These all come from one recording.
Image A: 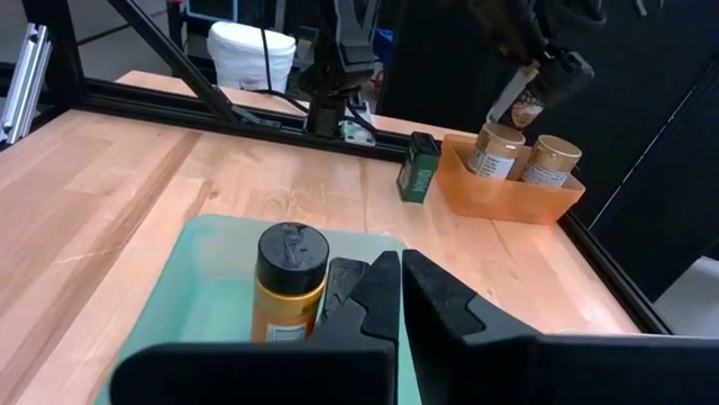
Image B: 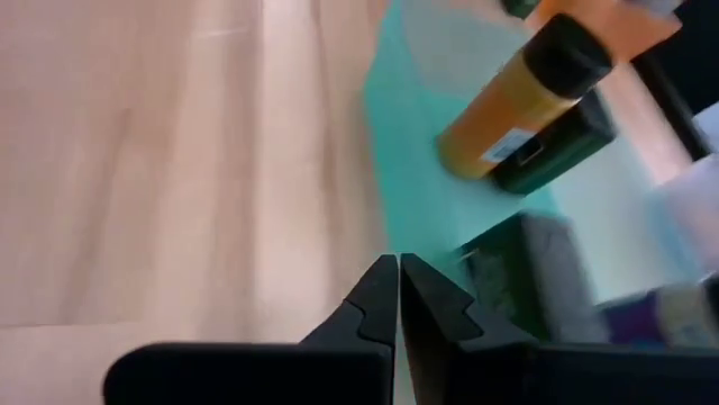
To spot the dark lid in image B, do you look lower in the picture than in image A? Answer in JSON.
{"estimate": "no"}
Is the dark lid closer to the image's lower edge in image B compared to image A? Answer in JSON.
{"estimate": "no"}
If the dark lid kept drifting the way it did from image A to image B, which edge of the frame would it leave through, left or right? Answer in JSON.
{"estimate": "right"}
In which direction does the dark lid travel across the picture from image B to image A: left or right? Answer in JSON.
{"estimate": "left"}
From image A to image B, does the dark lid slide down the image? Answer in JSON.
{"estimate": "no"}
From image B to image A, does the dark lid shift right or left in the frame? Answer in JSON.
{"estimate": "left"}
